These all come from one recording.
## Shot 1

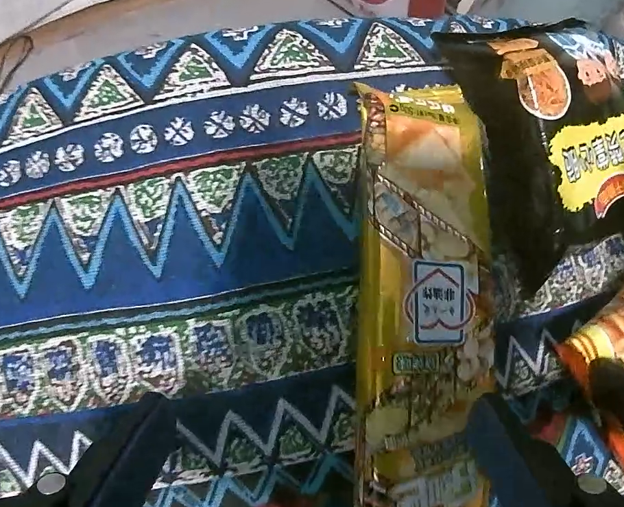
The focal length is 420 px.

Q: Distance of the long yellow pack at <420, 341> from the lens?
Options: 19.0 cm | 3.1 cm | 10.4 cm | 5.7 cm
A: 10.4 cm
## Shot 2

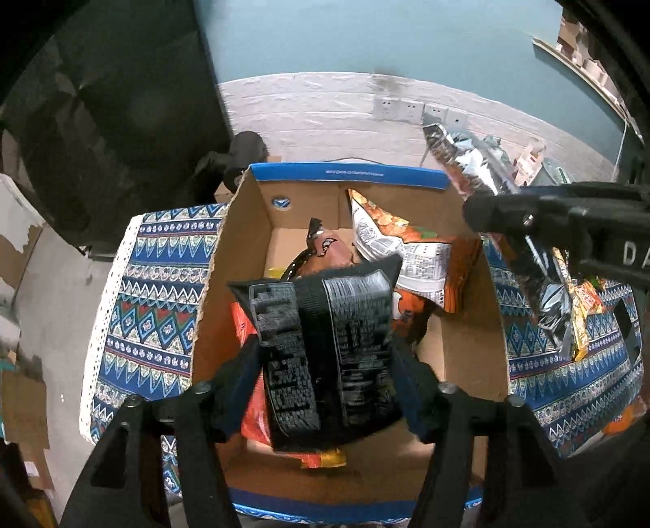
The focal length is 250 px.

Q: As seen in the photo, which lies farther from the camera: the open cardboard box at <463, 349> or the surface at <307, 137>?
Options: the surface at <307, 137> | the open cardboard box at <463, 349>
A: the surface at <307, 137>
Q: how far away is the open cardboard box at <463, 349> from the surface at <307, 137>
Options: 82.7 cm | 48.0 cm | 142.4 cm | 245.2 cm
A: 82.7 cm
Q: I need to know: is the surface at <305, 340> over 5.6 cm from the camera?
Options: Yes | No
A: Yes
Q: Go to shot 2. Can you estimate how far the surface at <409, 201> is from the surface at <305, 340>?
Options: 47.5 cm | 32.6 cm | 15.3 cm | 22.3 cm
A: 22.3 cm
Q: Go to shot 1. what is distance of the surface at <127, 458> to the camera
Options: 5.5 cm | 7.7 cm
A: 7.7 cm
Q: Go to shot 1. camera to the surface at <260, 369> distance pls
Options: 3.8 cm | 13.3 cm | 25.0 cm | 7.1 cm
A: 13.3 cm
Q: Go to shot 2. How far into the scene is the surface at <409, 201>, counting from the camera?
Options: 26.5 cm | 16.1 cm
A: 26.5 cm
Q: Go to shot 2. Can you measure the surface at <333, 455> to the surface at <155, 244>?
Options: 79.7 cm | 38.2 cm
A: 38.2 cm
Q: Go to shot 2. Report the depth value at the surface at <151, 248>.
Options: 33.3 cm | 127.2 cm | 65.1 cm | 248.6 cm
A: 33.3 cm
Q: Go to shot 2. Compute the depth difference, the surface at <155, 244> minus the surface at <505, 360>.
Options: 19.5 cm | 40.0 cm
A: 19.5 cm
